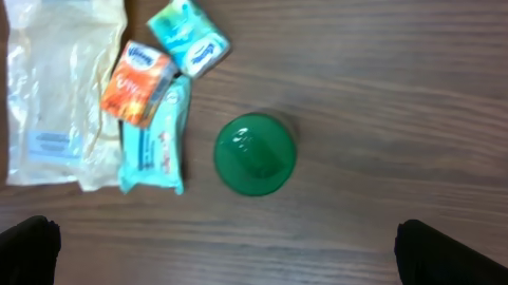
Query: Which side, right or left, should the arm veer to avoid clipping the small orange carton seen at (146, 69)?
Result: Right
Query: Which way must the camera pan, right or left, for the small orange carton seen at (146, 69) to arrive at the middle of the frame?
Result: Left
